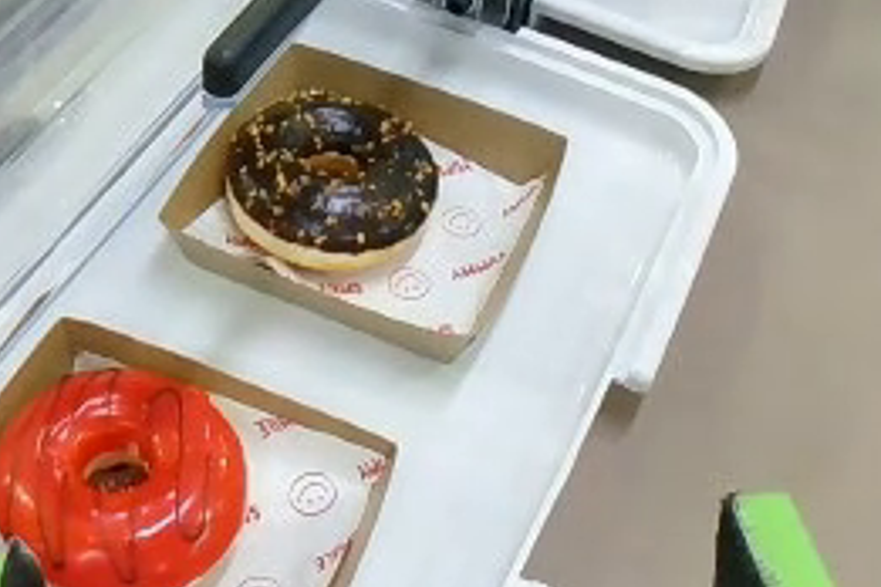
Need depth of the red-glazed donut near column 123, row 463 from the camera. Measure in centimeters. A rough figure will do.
Its depth is about 43 cm.
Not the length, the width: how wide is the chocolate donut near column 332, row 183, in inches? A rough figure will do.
Around 4 in, I'd say.
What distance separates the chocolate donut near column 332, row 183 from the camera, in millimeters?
About 520 mm from the camera.
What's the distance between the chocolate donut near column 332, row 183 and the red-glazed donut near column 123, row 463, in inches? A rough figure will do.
Around 6 in.
